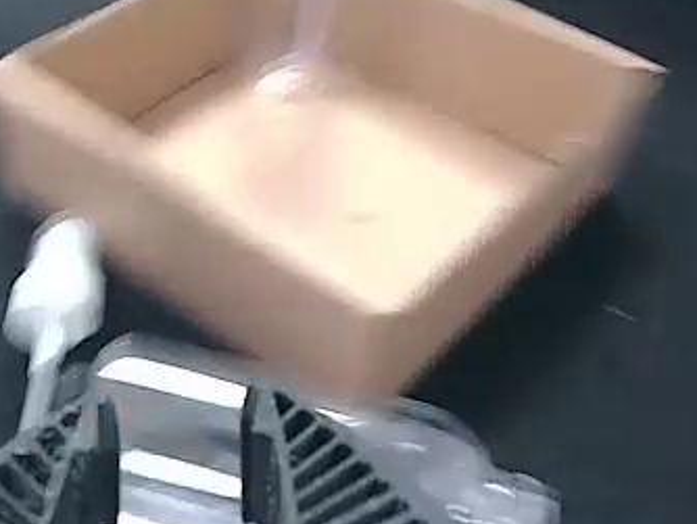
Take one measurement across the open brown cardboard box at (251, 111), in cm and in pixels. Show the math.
Real span ≈ 17.6 cm
Opposite edges: (72, 25), (541, 252)
Span in pixels = √((541 − 72)² + (252 − 25)²) = 521 px
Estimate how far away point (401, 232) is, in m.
0.326
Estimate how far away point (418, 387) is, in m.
0.274
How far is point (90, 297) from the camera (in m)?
0.296
